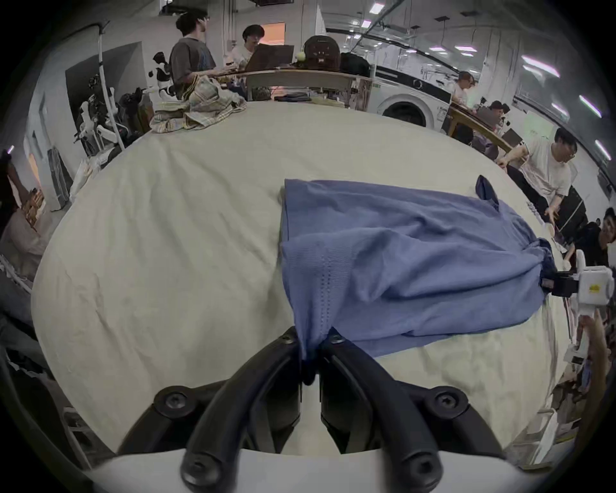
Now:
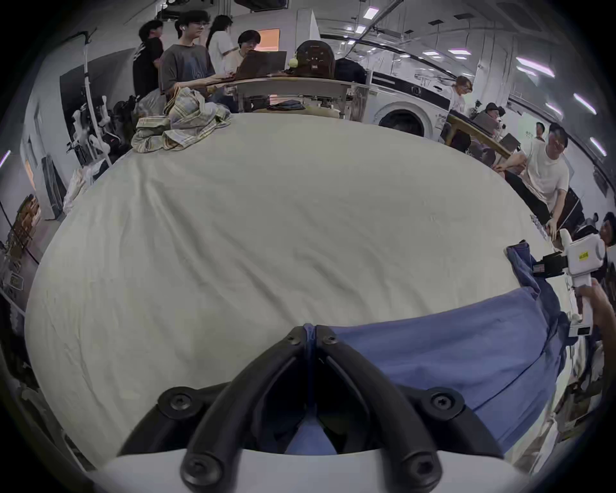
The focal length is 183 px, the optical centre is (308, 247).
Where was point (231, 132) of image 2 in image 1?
[245, 117]
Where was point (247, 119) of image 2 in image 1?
[259, 107]
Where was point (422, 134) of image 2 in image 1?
[424, 126]
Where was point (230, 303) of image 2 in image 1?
[256, 224]
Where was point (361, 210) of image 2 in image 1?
[361, 171]
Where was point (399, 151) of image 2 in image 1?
[397, 135]
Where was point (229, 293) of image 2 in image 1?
[256, 218]
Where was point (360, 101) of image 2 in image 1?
[364, 94]
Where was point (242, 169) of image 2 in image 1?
[261, 141]
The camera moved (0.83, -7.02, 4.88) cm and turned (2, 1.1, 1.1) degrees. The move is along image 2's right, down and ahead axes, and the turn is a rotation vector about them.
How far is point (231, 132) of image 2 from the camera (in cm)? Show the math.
Same point in image 1: (245, 117)
Lens distortion: too large to triangulate
Depth ≈ 44.1 cm
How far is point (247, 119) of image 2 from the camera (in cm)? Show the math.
Same point in image 1: (259, 107)
Lens distortion: too large to triangulate
Depth ≈ 55.5 cm
